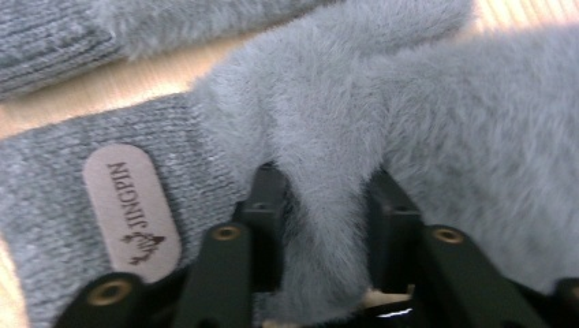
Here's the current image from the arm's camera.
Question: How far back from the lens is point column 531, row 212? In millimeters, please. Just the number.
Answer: 88

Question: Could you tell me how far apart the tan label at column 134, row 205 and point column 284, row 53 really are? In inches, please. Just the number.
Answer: 2.6

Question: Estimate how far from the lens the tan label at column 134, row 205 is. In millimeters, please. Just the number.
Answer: 90

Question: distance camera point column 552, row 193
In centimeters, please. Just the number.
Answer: 8.9

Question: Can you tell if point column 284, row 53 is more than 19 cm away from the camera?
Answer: No.

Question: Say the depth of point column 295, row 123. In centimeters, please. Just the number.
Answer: 8.6

